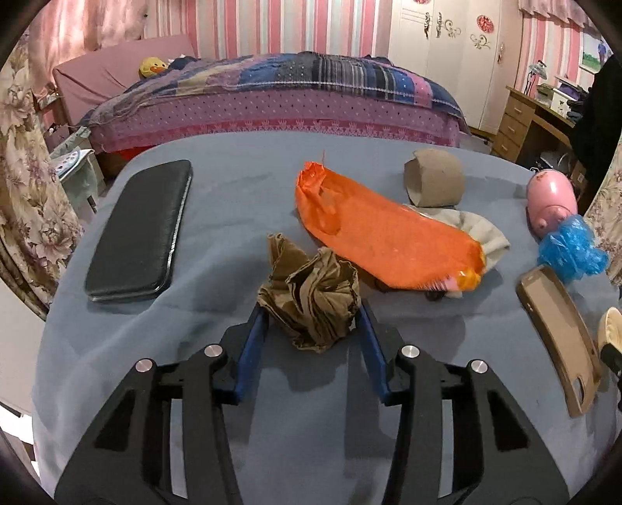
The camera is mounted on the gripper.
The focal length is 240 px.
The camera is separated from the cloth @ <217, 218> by 17.9 centimetres.
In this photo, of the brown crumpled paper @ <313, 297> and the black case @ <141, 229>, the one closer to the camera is the brown crumpled paper.
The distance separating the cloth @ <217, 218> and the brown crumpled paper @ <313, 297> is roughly 11.6 centimetres.
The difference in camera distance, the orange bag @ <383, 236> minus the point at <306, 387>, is 4.0 centimetres.
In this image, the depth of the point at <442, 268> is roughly 11.3 centimetres.
